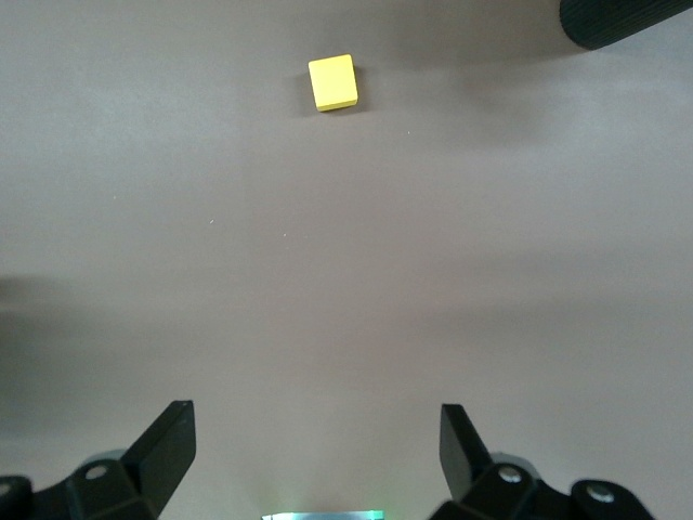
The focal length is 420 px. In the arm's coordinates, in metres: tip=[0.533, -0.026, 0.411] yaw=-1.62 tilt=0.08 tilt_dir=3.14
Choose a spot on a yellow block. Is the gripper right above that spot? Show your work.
Yellow block: pixel (332, 78)
Where the gripper would land: (337, 246)
Gap right in the image ≈ 0.000 m
Gap up in the image ≈ 0.203 m
Image right, in the arm's axes = (cos(yaw), sin(yaw)) = (cos(-1.62), sin(-1.62)) = (-0.049, -0.999)
Image up, in the arm's axes = (-sin(yaw), cos(yaw)) = (0.999, -0.049)
Move = gap right × image right + gap up × image up = 0.000 × (-0.049, -0.999) + 0.203 × (0.999, -0.049) = (0.203, -0.010) m
Target = tip + move = (0.533, -0.026) + (0.203, -0.010) = (0.736, -0.036) m
Length of the move = √(0.203² + (-0.010)²) = 0.203 m
Lined up (within 0.02 m)? 0.203 ≥ 0.02, so no
